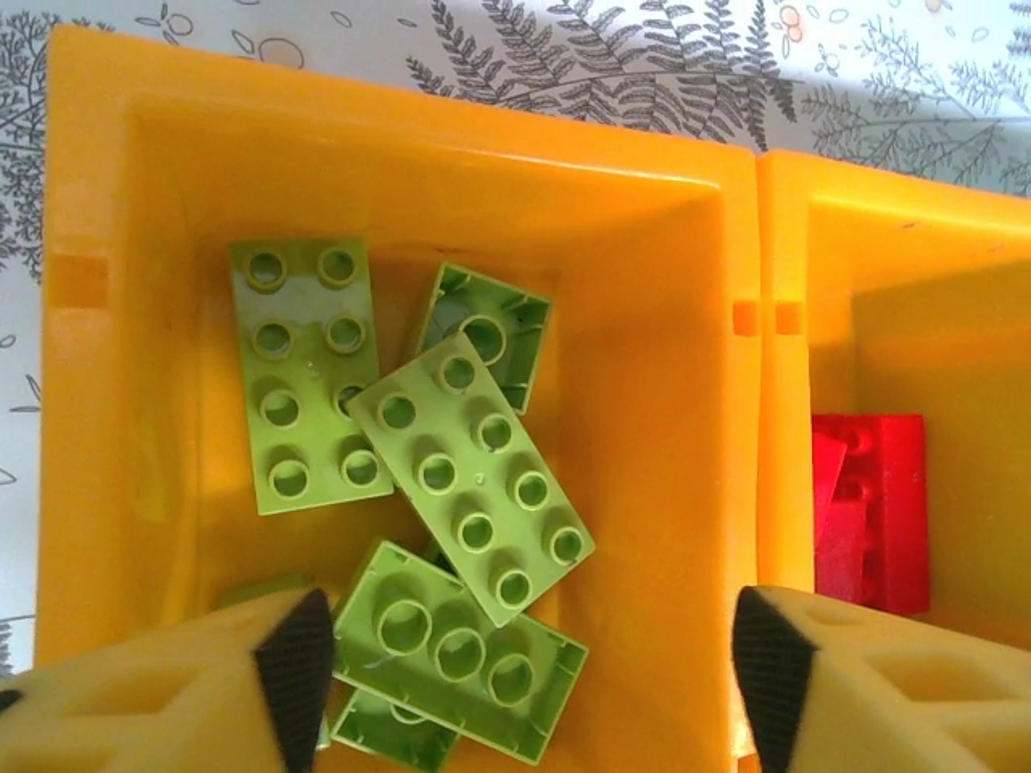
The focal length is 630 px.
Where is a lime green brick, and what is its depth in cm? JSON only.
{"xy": [302, 297], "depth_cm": 14.5}
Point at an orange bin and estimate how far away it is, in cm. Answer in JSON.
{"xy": [184, 153], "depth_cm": 9.7}
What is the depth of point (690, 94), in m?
0.214
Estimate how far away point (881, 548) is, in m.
0.194
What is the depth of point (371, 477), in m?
0.150
